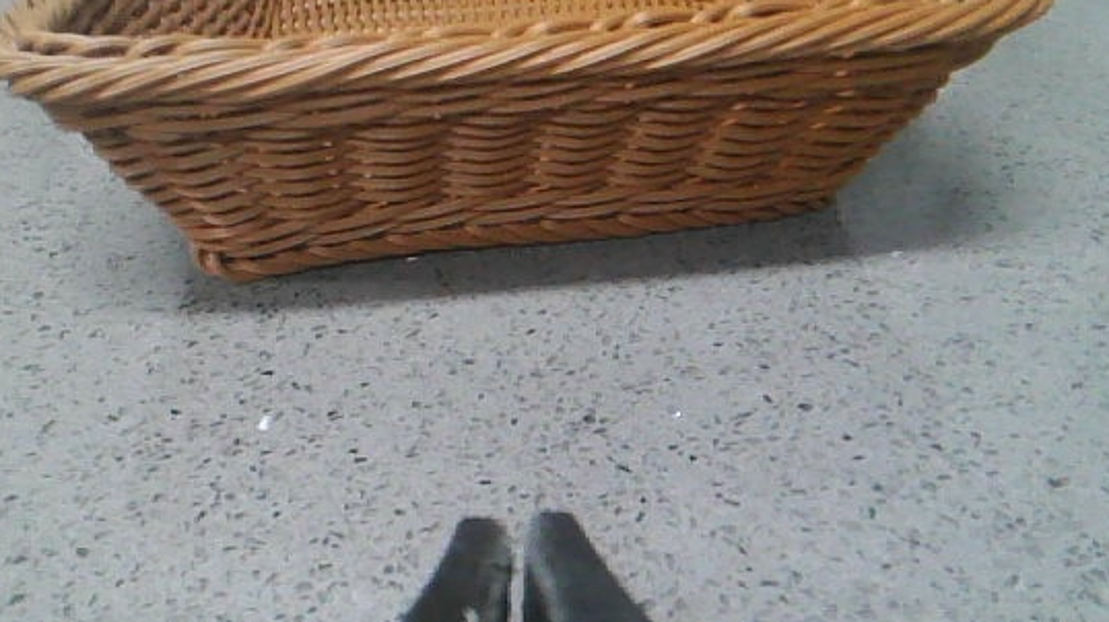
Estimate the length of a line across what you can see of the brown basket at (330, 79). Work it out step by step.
Actual span ≈ 19.7 cm
Opposite edges: (13, 87), (938, 87)
Apparent span = 938 − 13 = 925 px
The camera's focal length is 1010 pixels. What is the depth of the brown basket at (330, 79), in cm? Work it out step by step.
Depth = focal length × actual span / apparent span = 1010 × 19.7 / 925 = 21.5 cm
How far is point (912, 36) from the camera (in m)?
0.212
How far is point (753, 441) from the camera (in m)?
0.203
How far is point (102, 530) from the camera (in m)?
0.192
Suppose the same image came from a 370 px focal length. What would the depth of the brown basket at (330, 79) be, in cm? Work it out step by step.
Depth = focal length × actual span / apparent span = 370 × 19.7 / 925 = 7.9 cm
